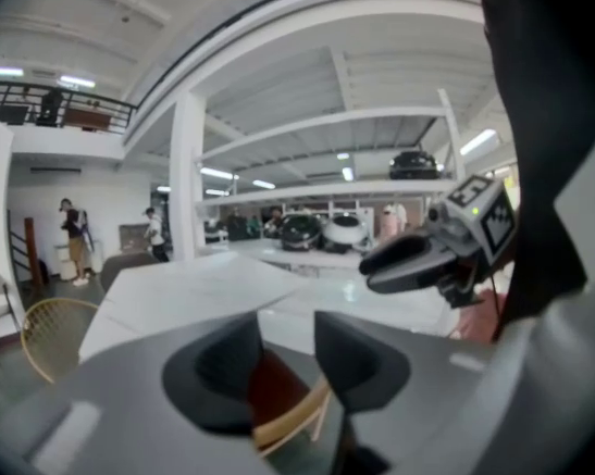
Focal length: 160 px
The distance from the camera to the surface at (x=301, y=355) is 39.7 inches.
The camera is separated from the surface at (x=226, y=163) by 55.7 inches.
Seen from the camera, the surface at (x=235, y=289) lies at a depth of 20.3 inches.
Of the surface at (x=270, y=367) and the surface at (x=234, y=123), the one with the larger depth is the surface at (x=234, y=123).
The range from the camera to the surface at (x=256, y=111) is 75.5 inches.
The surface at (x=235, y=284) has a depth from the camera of 21.8 inches.
